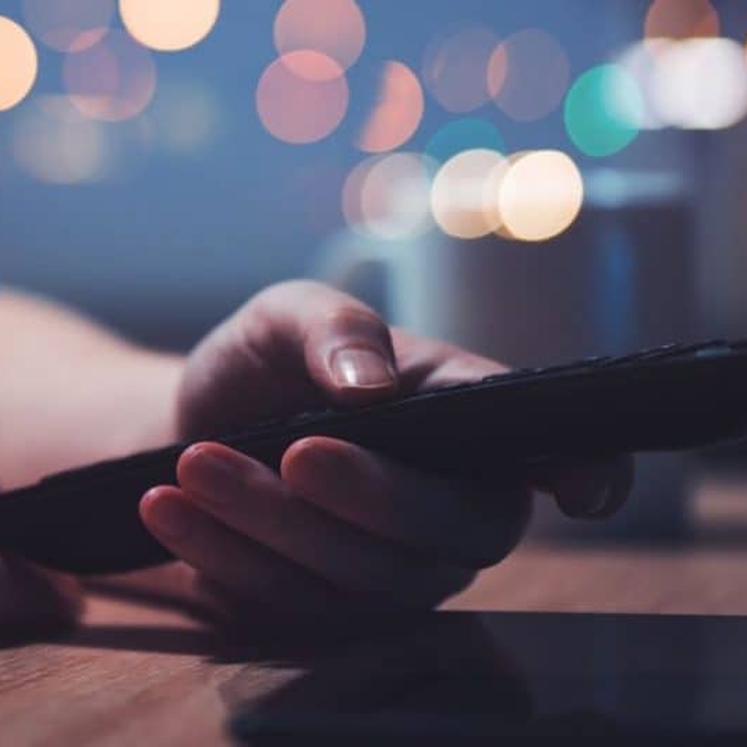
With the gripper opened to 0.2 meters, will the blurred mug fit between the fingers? Yes
